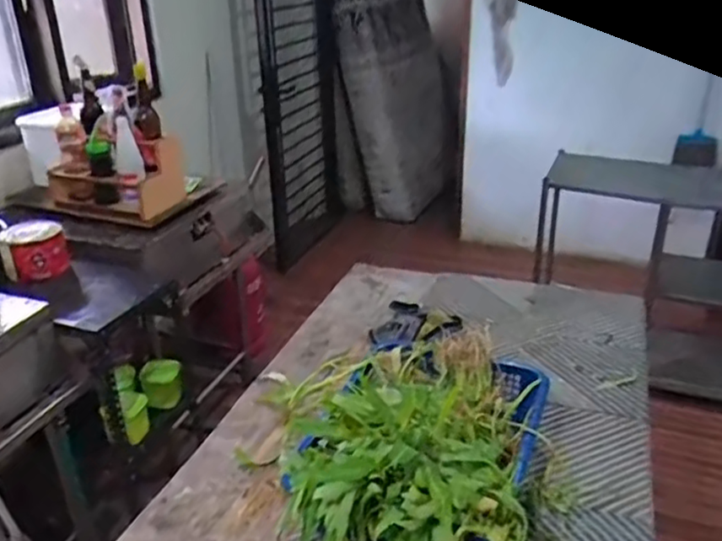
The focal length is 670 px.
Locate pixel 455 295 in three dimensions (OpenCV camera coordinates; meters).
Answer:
(0.175, 0.046, 1.248)

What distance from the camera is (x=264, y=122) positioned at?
2.826m

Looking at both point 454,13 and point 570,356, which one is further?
point 454,13

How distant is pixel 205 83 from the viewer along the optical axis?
2590 millimetres

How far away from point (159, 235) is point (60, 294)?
1.349ft

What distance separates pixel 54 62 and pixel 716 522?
250.5cm

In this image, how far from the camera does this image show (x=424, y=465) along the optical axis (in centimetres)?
67.4

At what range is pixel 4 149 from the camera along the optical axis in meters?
1.986

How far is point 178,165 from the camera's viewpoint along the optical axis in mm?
1869

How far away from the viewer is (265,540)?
2.600 ft

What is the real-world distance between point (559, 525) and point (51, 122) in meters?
1.612

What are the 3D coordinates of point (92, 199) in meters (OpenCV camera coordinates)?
(-0.725, -0.192, 1.813)

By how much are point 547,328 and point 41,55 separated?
1720 mm

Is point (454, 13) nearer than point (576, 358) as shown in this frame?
No

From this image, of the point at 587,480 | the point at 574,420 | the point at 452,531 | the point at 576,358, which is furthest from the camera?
the point at 576,358

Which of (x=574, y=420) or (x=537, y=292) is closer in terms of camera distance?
(x=574, y=420)

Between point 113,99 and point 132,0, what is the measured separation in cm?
71.3

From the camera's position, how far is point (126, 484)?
169.6 centimetres

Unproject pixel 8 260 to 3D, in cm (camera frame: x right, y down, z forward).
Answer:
(-84.9, -2.3, 161.9)

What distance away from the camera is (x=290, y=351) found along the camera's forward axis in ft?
3.784

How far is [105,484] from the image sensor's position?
166.1 cm

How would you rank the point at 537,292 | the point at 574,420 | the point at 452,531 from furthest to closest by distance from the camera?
the point at 537,292, the point at 574,420, the point at 452,531

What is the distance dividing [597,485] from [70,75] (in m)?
1.979
